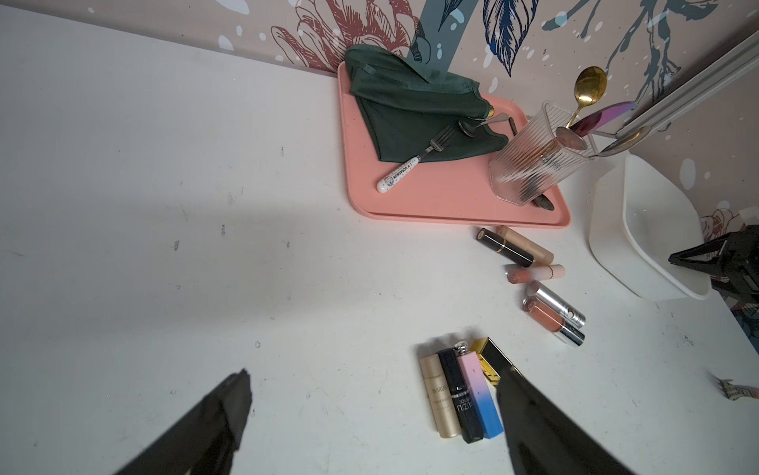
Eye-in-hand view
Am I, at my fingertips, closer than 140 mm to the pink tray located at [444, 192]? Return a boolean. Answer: false
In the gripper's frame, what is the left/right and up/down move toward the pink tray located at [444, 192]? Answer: 100 mm to the right / 37 mm down
